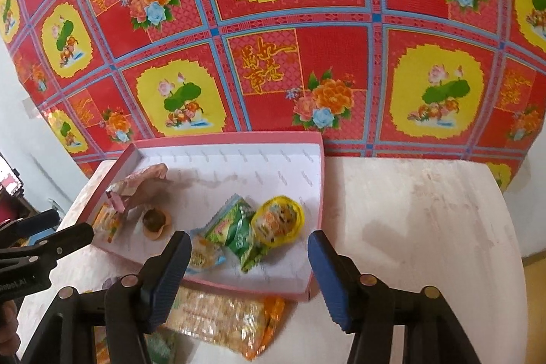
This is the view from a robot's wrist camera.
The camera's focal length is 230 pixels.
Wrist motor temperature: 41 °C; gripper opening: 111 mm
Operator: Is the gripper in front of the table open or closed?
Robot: The gripper is open.
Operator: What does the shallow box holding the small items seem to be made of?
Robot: cardboard
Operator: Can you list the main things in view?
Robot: box, snack packets, table, red patterned sheet, grippers
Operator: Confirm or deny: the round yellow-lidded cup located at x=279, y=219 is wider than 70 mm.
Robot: no
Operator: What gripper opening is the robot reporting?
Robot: 111 mm
